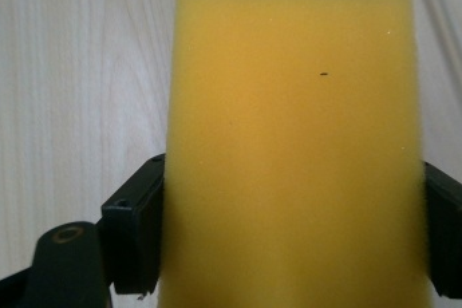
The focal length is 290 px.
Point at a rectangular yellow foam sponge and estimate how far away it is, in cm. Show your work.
Pixel: (293, 216)
Edges: (168, 147), (419, 147)
Size in pixels = 419 − 168 = 251 px
True size ≈ 6.7 cm
Depth = focal length × true size ÷ size in pixels = 290 × 6.7 ÷ 251 = 7.7 cm
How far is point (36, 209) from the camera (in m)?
0.123
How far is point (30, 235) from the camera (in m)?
0.121
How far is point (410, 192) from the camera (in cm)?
7.5
